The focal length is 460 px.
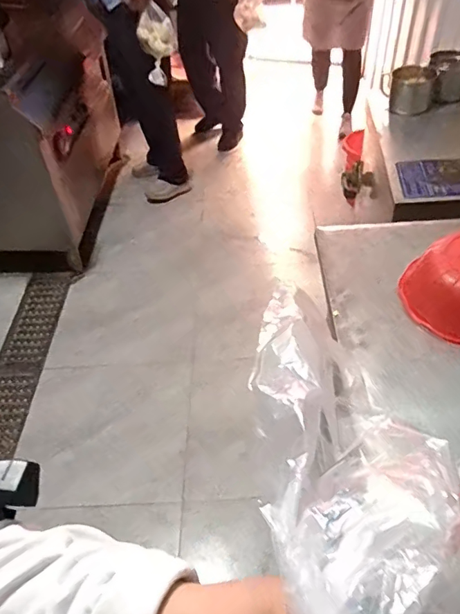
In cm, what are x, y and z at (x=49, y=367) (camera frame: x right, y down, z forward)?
(-72.9, 27.7, 191.3)

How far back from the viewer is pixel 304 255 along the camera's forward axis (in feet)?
7.439

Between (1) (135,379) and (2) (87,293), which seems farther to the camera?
(2) (87,293)

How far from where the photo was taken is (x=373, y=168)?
168.2 cm

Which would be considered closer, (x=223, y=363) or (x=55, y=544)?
(x=55, y=544)

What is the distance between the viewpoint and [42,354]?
1991 millimetres

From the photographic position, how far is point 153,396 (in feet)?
5.808

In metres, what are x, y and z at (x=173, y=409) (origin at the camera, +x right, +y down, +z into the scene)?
(-0.209, 0.410, 1.721)

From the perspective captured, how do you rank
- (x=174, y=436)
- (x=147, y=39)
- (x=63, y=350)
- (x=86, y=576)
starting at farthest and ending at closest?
(x=147, y=39)
(x=63, y=350)
(x=174, y=436)
(x=86, y=576)

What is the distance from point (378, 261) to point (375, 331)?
20.7 cm

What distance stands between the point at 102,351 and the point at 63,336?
209 millimetres

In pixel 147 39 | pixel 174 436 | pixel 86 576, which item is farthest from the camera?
pixel 147 39

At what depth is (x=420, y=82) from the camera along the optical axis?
148.6cm

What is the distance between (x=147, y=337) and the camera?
196.8 cm

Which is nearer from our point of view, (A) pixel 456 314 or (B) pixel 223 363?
(A) pixel 456 314

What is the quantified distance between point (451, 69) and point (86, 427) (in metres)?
1.688

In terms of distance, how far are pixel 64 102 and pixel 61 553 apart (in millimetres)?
2281

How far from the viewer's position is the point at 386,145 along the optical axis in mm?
1372

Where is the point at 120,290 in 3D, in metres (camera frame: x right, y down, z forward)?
(-0.480, -0.038, 2.133)

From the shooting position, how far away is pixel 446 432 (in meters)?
0.647

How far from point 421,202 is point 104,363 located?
1326 millimetres

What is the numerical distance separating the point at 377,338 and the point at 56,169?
71.71 inches

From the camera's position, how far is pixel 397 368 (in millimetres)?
758
